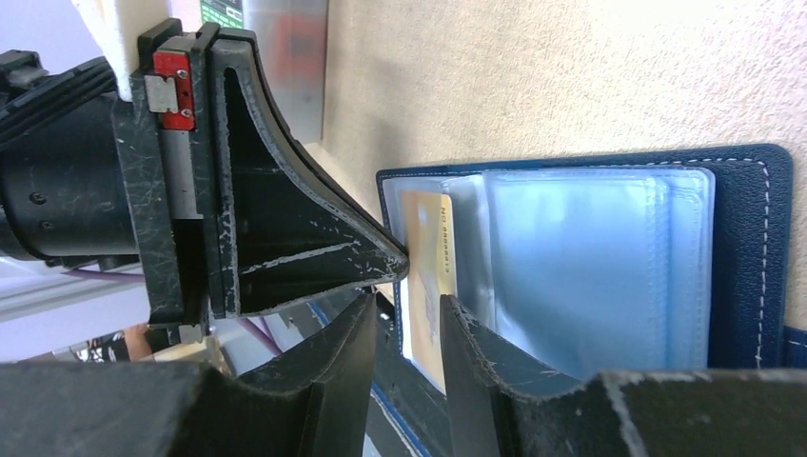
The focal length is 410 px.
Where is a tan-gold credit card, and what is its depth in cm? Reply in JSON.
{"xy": [429, 281], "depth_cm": 18.4}
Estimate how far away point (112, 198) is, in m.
0.124
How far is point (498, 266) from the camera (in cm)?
14.8
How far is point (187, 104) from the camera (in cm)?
11.2
